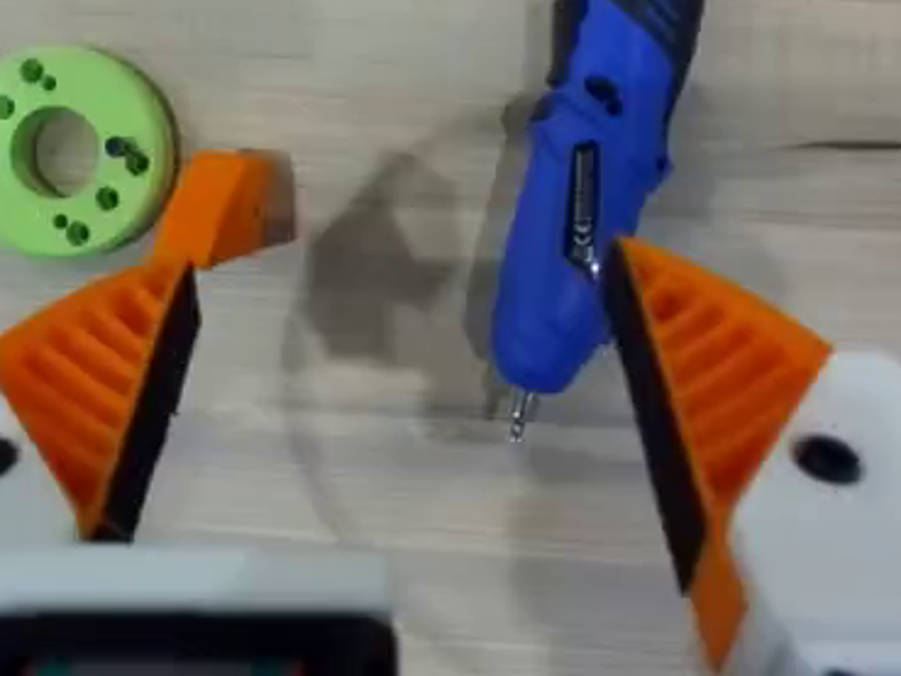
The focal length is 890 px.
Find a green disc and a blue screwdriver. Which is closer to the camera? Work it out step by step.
Green disc: at (45, 79), depth ≈ 36.6 cm
Blue screwdriver: at (626, 25), depth ≈ 32.8 cm
Depths: 32.8 < 36.6
Closer: blue screwdriver
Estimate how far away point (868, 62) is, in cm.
35.8
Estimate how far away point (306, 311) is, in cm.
38.1
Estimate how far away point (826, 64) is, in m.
0.359
